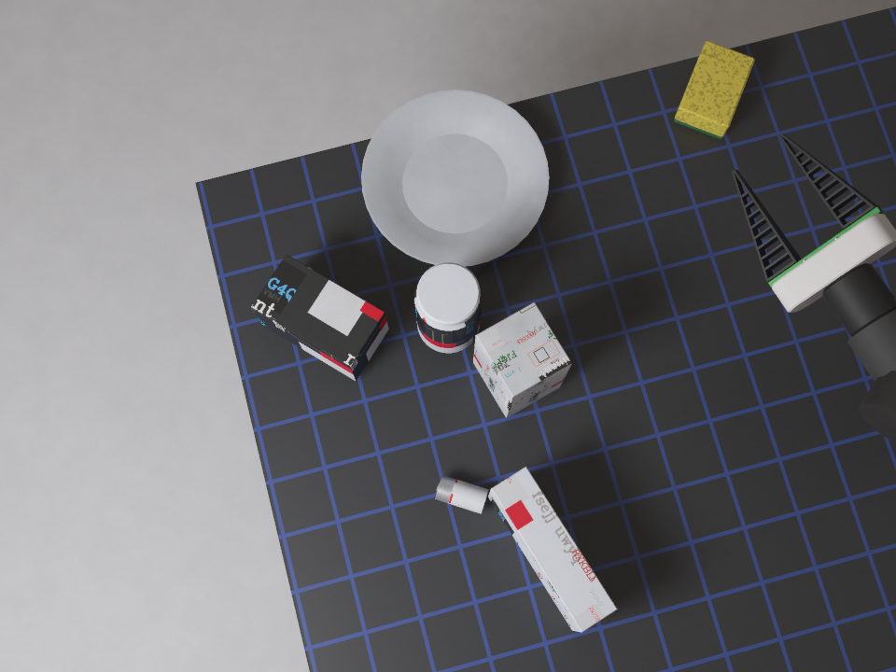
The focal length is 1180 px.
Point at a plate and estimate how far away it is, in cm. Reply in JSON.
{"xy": [455, 177], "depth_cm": 129.8}
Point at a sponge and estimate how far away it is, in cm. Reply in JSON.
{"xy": [714, 90], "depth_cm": 128.7}
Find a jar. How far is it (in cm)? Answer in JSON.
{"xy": [448, 307], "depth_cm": 113.6}
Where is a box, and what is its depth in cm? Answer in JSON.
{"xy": [520, 359], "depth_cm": 112.4}
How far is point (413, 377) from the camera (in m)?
1.252
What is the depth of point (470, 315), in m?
1.136
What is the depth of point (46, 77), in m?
2.083
